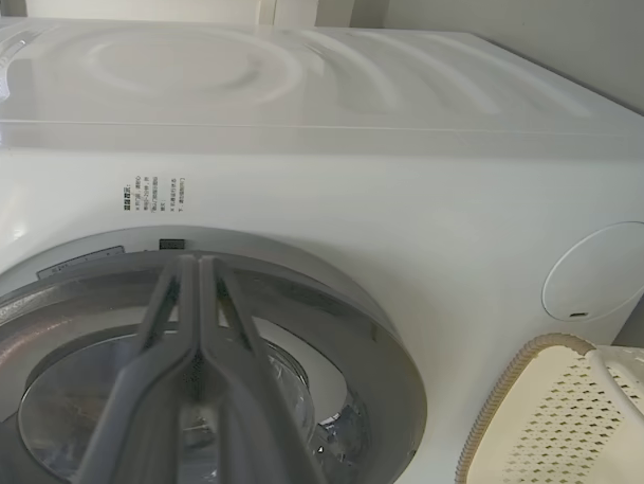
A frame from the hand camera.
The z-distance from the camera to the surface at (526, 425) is 58 cm.
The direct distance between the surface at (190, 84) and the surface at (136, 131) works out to 11 cm.
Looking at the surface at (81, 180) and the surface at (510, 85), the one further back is the surface at (510, 85).
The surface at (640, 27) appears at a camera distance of 55 cm.
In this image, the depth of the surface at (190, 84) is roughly 45 cm.
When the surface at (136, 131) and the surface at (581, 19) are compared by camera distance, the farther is the surface at (581, 19).
